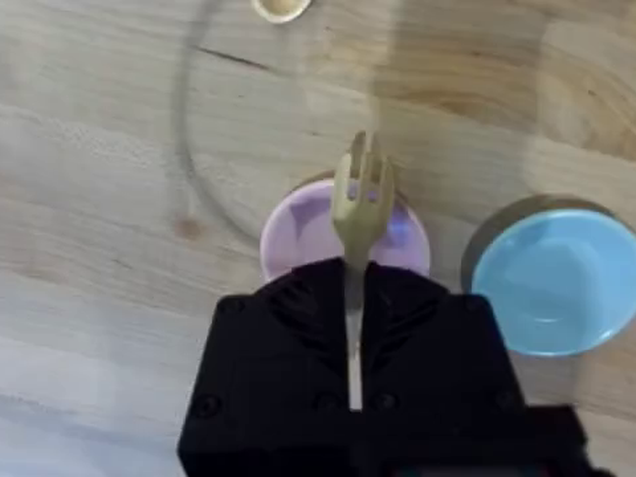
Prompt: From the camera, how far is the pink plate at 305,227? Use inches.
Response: 9 in

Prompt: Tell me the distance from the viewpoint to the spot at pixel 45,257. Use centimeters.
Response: 26 cm

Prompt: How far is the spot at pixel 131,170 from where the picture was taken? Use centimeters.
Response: 23 cm

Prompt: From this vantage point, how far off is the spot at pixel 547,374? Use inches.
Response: 10 in

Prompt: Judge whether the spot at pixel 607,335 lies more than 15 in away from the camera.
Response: No

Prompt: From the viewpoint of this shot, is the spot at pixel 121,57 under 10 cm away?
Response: No

